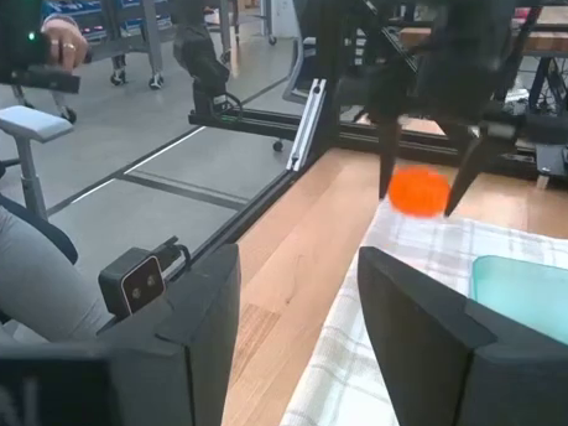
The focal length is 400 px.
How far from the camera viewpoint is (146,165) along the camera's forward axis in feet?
8.607

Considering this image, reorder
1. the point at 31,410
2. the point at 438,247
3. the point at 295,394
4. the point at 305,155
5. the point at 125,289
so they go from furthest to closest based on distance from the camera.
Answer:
1. the point at 305,155
2. the point at 438,247
3. the point at 125,289
4. the point at 295,394
5. the point at 31,410

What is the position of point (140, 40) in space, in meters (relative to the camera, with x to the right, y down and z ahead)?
(-1.523, -1.831, 4.118)

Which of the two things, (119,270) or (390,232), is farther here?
(390,232)

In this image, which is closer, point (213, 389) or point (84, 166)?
point (213, 389)

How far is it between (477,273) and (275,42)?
5360mm

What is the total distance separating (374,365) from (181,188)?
2.150 metres

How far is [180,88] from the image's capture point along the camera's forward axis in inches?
164.30

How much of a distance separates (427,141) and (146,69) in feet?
14.656

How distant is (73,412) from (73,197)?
8.321 feet

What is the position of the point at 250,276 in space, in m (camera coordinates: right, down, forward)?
(-0.034, 0.063, 0.401)

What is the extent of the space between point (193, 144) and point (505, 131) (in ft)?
9.108

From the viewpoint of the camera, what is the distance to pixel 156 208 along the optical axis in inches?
84.17

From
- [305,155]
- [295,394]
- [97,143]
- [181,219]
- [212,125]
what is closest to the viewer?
[295,394]

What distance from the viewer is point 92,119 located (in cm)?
348.7

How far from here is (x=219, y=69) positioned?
727mm

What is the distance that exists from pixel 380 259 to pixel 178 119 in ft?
11.565

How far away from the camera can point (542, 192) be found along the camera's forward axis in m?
0.530

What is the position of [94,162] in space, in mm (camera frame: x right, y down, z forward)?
(-1306, -346, 2676)

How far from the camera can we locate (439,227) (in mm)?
463

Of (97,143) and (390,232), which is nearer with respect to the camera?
(390,232)

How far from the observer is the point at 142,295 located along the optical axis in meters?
0.336

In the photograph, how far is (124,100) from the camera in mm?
3932
